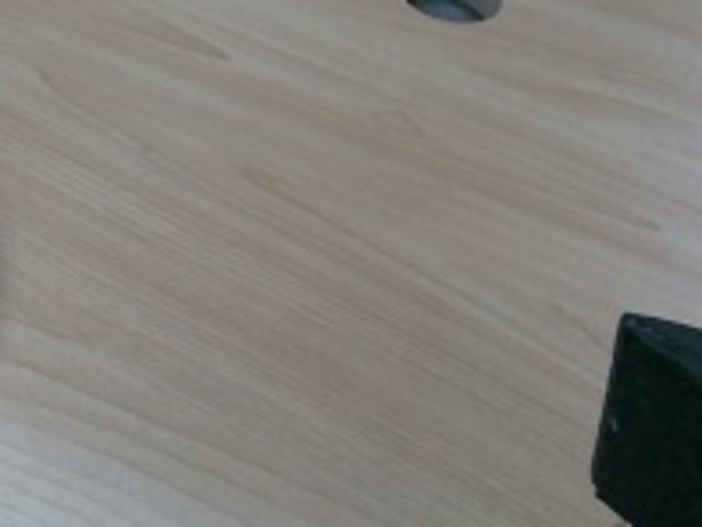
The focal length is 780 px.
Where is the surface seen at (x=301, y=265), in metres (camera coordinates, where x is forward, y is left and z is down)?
(0.260, 0.018, 0.001)

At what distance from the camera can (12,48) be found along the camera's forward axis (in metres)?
0.294

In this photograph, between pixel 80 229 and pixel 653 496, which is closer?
pixel 653 496

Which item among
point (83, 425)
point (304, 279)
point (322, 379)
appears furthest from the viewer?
point (304, 279)

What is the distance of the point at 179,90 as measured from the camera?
29.9 cm

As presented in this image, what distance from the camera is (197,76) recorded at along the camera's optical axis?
1.005ft

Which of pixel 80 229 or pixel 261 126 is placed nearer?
pixel 80 229

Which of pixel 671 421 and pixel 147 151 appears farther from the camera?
pixel 147 151

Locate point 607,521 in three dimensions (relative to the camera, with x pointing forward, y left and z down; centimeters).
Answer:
(22.9, -7.0, 7.2)

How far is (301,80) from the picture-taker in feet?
1.044

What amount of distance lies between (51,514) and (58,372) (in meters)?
0.043

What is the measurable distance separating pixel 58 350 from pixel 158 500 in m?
0.055

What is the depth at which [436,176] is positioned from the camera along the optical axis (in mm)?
300

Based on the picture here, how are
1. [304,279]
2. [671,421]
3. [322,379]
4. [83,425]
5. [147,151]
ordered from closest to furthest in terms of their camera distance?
[671,421]
[83,425]
[322,379]
[304,279]
[147,151]

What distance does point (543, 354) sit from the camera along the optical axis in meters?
0.260

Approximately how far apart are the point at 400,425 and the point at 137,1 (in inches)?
8.48

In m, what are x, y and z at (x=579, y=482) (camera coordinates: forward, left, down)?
(0.234, -0.064, 0.063)

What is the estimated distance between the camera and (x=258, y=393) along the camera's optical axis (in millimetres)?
227

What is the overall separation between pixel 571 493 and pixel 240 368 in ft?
0.330

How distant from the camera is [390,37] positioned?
1.140 feet

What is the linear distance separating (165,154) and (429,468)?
142 millimetres

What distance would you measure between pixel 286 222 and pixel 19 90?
116 mm

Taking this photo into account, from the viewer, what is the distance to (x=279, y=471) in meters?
0.213
